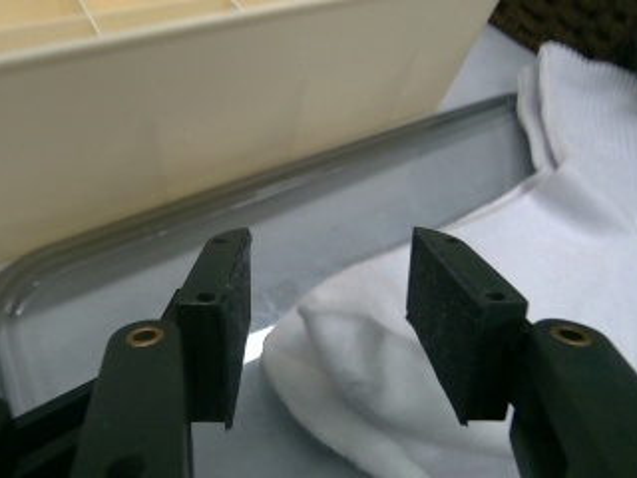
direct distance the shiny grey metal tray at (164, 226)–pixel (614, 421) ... 150 mm
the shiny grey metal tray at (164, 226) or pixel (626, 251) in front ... The shiny grey metal tray at (164, 226)
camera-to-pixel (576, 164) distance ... 213 mm
